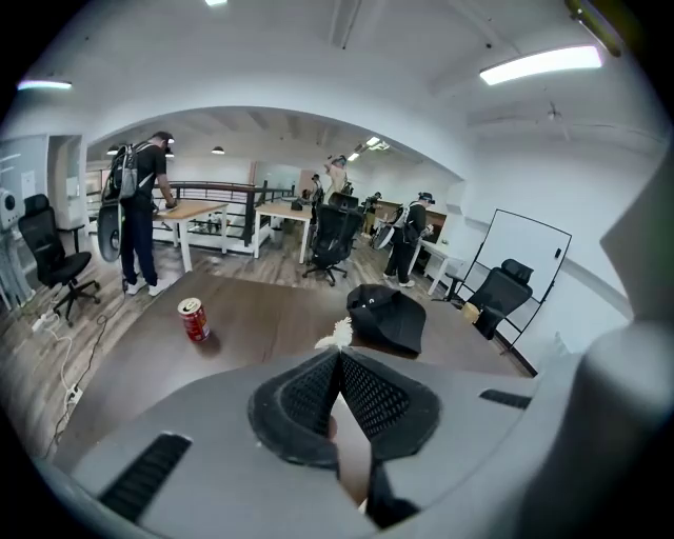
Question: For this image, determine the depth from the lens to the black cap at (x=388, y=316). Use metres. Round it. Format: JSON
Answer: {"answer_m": 0.45}

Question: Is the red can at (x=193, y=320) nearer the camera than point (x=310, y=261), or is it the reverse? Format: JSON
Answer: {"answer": "red can at (x=193, y=320)"}

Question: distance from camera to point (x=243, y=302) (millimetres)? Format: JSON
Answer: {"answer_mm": 415}

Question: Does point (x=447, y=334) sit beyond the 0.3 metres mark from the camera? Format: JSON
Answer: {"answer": true}

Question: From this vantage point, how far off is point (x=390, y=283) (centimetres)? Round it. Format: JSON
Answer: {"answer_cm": 249}

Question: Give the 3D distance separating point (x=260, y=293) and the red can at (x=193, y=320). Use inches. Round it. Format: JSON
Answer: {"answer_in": 9}

